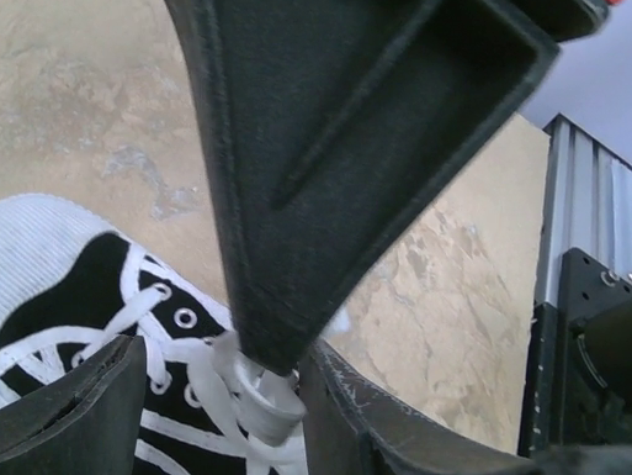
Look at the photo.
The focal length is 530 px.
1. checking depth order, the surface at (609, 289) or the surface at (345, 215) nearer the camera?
The surface at (345, 215)
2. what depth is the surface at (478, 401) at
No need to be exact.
13 inches
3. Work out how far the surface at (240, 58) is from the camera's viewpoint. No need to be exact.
4 inches
